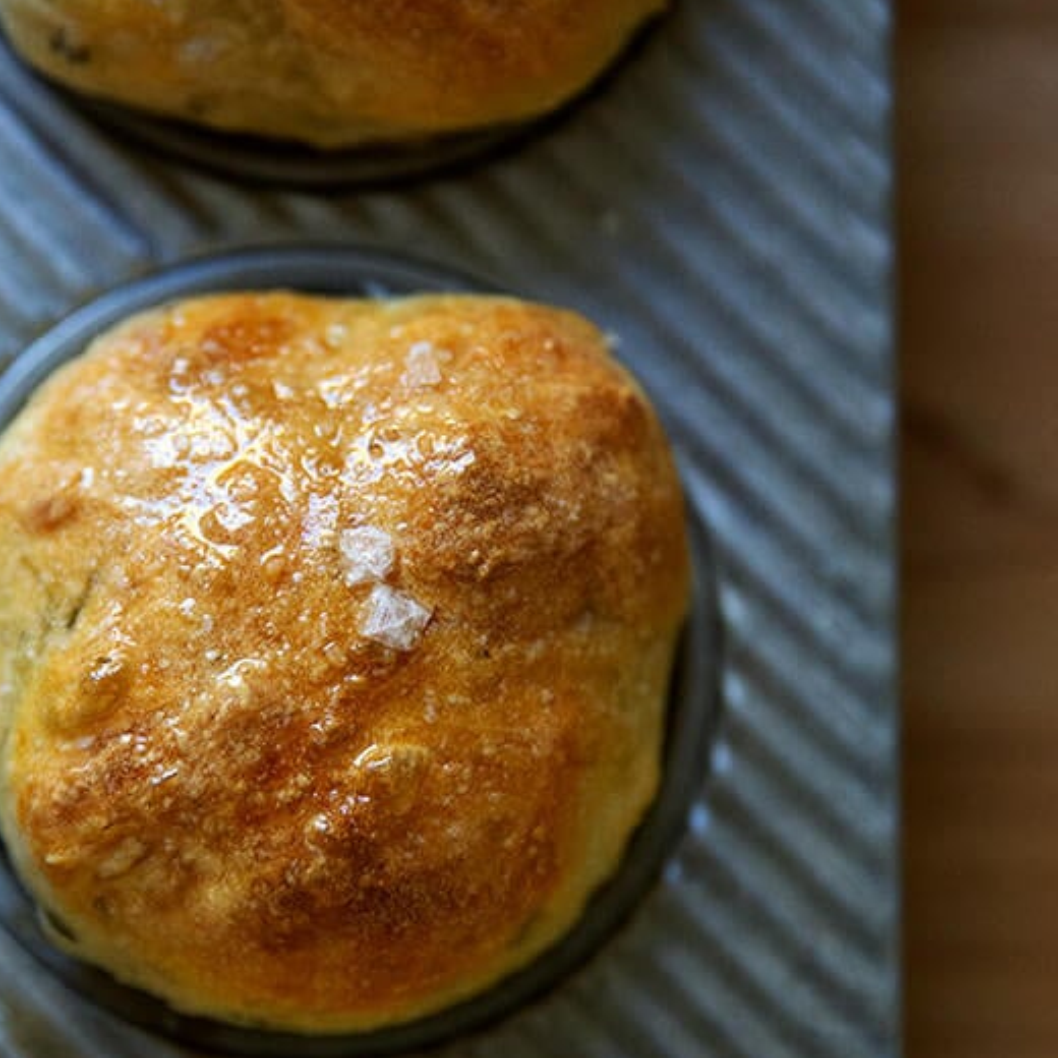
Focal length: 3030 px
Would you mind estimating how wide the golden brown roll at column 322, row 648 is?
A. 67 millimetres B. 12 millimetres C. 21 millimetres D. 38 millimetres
A.
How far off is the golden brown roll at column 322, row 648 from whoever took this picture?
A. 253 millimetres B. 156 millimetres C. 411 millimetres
A.
